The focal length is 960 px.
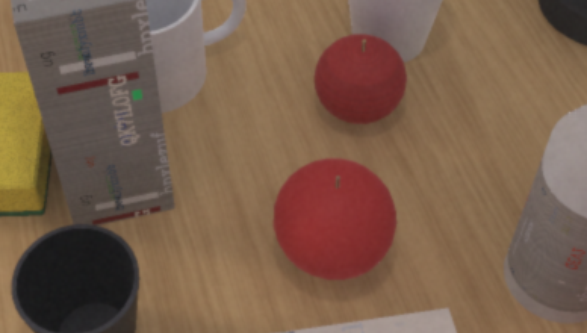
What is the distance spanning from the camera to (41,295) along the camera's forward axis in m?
0.584

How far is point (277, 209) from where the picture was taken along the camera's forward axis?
0.615 meters

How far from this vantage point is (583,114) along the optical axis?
52.8 cm

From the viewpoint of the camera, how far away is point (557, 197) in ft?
1.793

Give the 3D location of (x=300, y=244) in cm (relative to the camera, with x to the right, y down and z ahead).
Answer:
(0.3, 4.8, 60.0)

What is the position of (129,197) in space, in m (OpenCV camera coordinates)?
(-0.111, 0.021, 0.647)

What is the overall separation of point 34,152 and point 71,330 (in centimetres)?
12.8

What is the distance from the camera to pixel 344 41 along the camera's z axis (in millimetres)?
691

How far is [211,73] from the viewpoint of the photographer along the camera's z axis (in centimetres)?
74.7

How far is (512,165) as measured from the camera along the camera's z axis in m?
0.702

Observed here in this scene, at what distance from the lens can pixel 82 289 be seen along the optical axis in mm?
612
